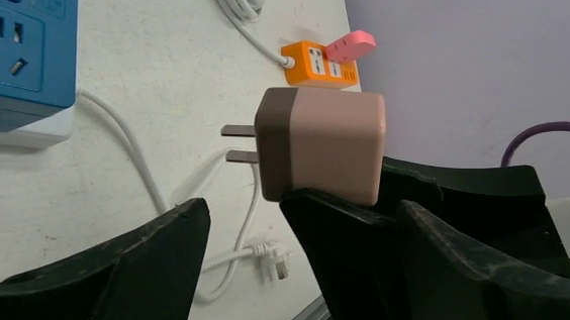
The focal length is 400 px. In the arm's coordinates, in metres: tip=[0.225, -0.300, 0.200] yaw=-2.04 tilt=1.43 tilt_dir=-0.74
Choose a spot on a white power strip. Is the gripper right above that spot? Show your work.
White power strip: at (51, 130)
Going straight down, the gripper lands at: (301, 208)
Offset right in the picture: about -0.024 m
Offset up in the picture: about 0.057 m
Picture right, in the arm's axes = (cos(yaw), sin(yaw)) = (cos(-2.04), sin(-2.04)) = (-0.452, -0.892)
Picture up, in the arm's axes = (-sin(yaw), cos(yaw)) = (0.892, -0.452)
Move = offset right * picture right + offset up * picture up = -0.024 * (-0.452, -0.892) + 0.057 * (0.892, -0.452) = (0.062, -0.004) m
Target = tip + move = (0.225, -0.300) + (0.062, -0.004) = (0.287, -0.304) m
Distance to move = sqrt(0.062^2 + (-0.004)^2) = 0.062 m
Lined up (within 0.02 m)? 0.062 >= 0.02, so no
